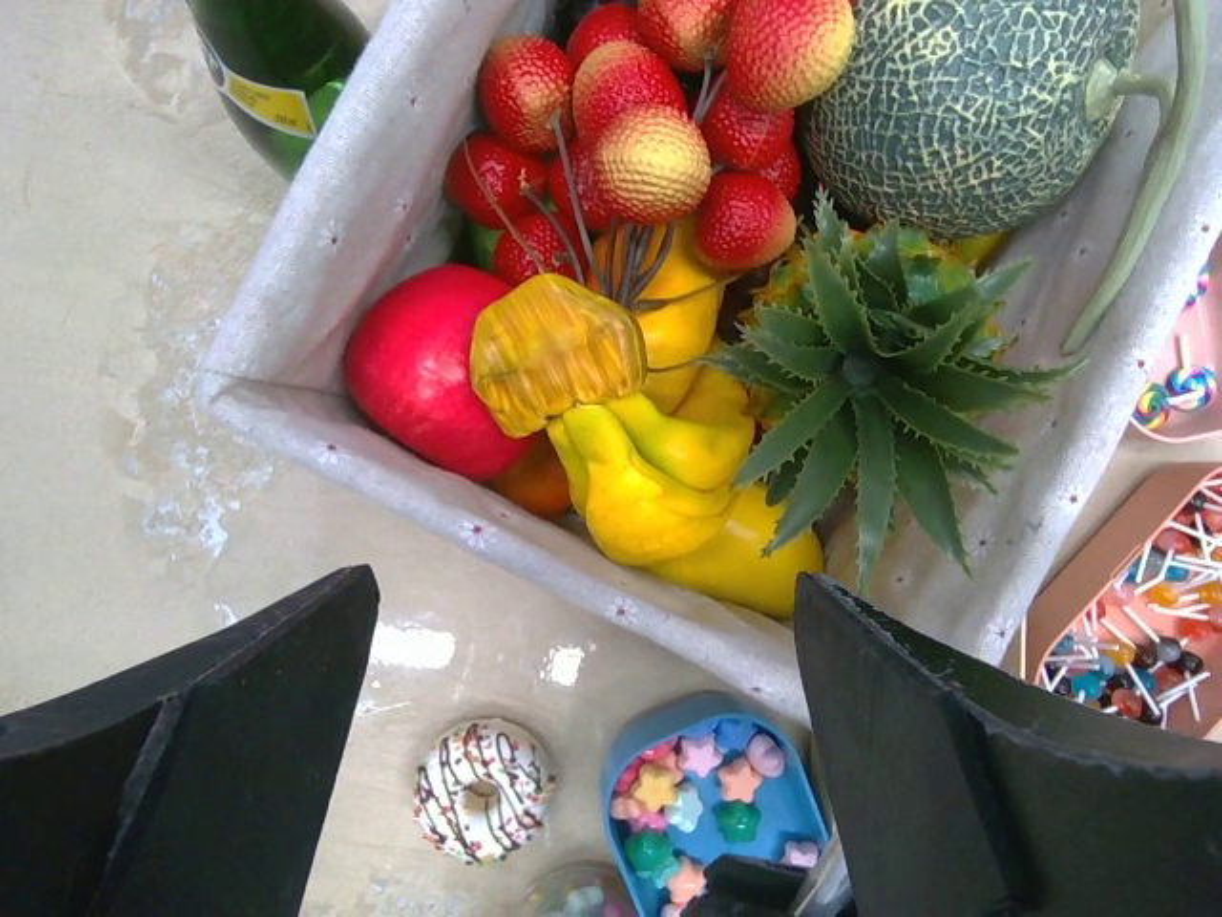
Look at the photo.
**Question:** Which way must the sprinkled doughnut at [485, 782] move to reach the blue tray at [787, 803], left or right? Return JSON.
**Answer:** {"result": "right"}

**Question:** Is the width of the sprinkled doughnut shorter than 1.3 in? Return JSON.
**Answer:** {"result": false}

